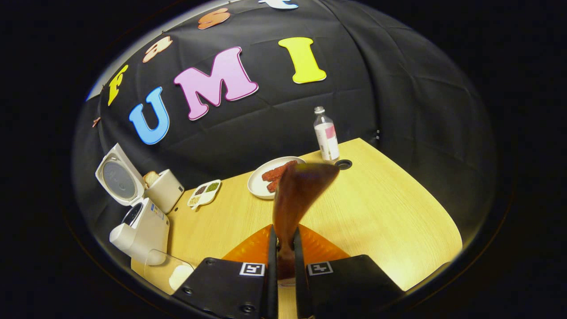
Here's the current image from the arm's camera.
Point <189, 205> has a depth from the camera of 45.0 centimetres.
Comparing point <376, 228> and point <297, 266>, the more distant object is point <376, 228>.
For point <242, 86> versus point <219, 200>, the deeper object is point <242, 86>.
Comparing point <201, 210> with point <336, 222>, the nearer to the camera is point <336, 222>.
The actual distance between point <189, 205> and point <201, 210> is close to 7.8 centimetres.
